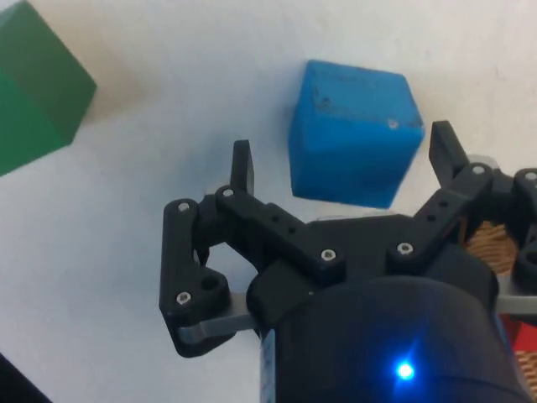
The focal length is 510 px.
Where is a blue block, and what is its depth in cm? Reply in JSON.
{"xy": [352, 134], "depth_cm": 22.4}
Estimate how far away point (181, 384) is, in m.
0.479
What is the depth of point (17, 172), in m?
0.300
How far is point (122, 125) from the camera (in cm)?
27.9
